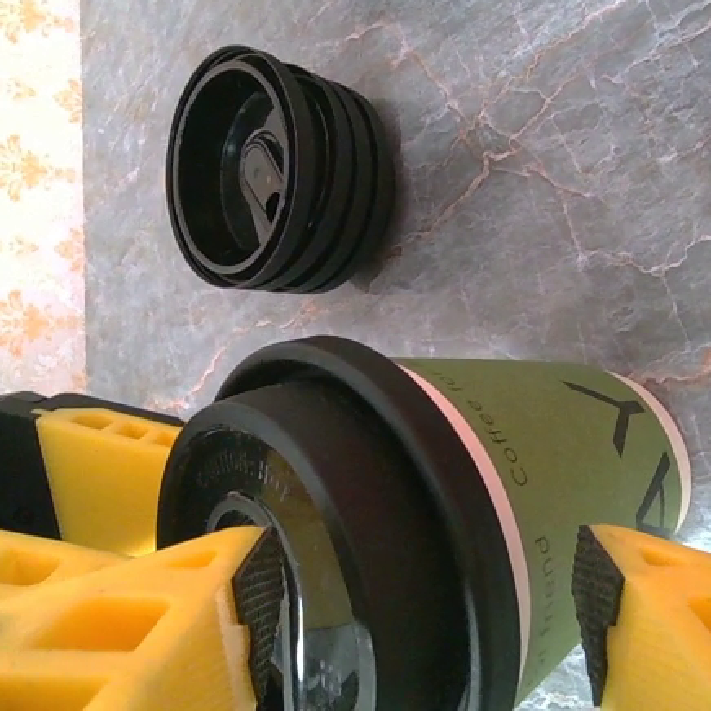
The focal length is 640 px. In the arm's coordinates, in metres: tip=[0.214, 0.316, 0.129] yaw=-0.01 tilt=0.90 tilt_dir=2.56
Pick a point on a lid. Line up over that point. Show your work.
Lid: pixel (353, 483)
Going straight down, the gripper lands at: (426, 554)
Offset right in the picture ≈ -0.005 m
Offset up in the picture ≈ 0.011 m
Picture right, in the arm's axes = (cos(yaw), sin(yaw)) = (cos(-0.01), sin(-0.01)) = (1.000, -0.010)
Picture up, in the arm's axes = (-sin(yaw), cos(yaw)) = (0.010, 1.000)
Move = offset right * picture right + offset up * picture up = -0.005 * (1.000, -0.010) + 0.011 * (0.010, 1.000) = (-0.005, 0.011) m
New position = tip + move = (0.214, 0.316) + (-0.005, 0.011) = (0.209, 0.327) m
Distance to move = sqrt((-0.005)^2 + 0.011^2) = 0.012 m
Already lined up (within 0.02 m)? 0.012 < 0.02, so yes
